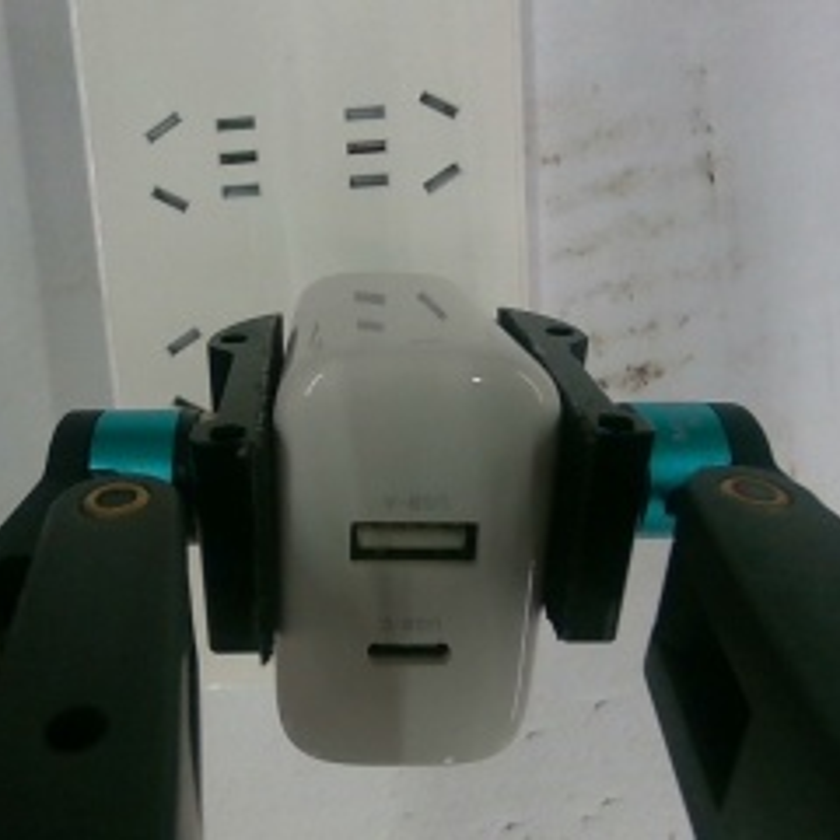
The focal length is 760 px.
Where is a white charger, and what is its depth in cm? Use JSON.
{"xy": [418, 404], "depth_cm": 8.7}
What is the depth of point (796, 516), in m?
0.074
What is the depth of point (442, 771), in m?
0.200
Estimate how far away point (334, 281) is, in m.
0.132
